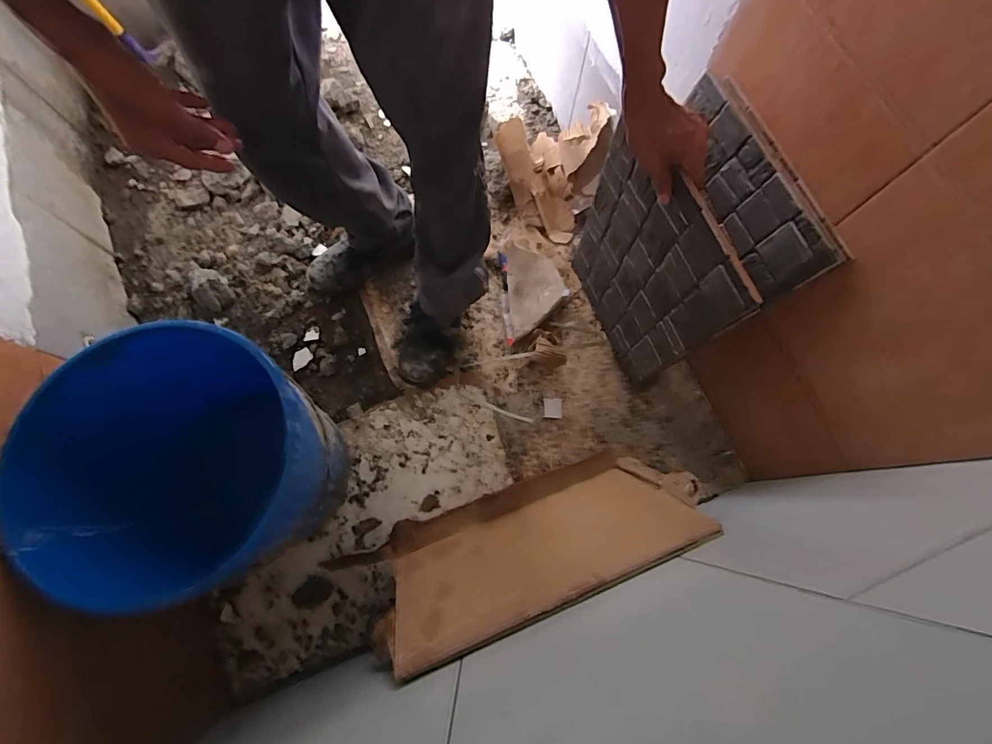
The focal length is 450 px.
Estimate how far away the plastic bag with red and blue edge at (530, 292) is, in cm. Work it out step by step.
Edges: (509, 241), (513, 342)
Real size ≈ 21.7 cm
Size in pixels = √((513 - 509)² + (342 - 241)²) = 101 px
Distance from the camera = focal length × real size / size in pixels = 450 × 21.7 / 101 = 96.7 cm
